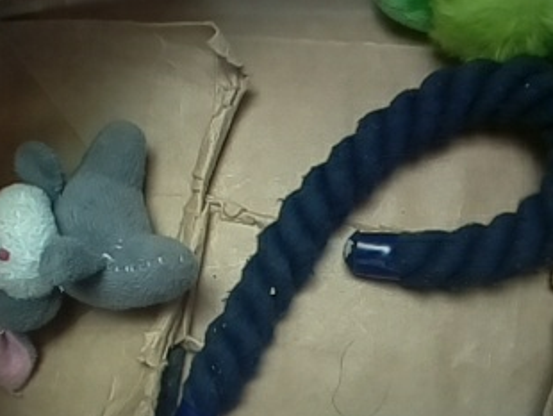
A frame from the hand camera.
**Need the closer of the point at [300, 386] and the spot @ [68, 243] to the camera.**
the spot @ [68, 243]

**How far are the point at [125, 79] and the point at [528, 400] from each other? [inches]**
6.3 inches

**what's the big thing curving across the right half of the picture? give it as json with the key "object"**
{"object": "rope"}

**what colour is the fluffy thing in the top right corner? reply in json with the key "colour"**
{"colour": "green"}

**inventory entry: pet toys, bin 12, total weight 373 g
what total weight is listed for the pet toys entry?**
373 g

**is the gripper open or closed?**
can't tell, no gripper in view

